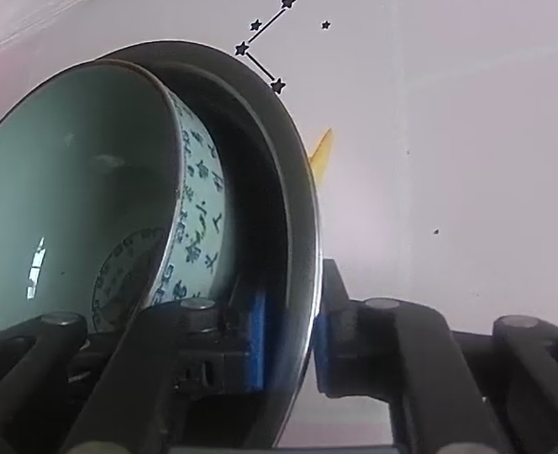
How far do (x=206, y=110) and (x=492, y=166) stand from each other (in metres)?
0.076

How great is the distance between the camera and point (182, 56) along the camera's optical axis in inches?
6.37

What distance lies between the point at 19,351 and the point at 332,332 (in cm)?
5.0

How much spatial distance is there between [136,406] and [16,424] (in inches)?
0.57

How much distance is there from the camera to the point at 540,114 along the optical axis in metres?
0.157

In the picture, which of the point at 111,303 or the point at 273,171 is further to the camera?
the point at 111,303

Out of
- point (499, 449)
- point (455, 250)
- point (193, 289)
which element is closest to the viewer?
point (499, 449)

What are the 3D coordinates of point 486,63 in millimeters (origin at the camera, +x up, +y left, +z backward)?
(46, -61, -171)

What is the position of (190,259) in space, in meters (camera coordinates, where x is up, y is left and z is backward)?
(-0.006, 0.017, -0.122)

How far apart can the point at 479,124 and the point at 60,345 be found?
126 millimetres

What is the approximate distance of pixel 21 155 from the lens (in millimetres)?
181

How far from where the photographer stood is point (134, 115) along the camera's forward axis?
16.6cm

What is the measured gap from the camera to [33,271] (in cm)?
18.3

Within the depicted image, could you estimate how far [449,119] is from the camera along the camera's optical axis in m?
0.172

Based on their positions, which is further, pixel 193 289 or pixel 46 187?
pixel 46 187

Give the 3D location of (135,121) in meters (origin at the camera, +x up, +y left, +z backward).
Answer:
(0.028, 0.039, -0.167)

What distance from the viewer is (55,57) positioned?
308mm

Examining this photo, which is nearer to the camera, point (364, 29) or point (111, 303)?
point (111, 303)

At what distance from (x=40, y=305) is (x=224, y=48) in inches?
4.69

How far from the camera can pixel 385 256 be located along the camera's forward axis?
16.9cm

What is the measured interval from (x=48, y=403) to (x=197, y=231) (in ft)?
0.180

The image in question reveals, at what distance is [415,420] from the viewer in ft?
0.220

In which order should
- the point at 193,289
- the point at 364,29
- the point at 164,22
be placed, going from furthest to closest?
the point at 164,22 → the point at 364,29 → the point at 193,289
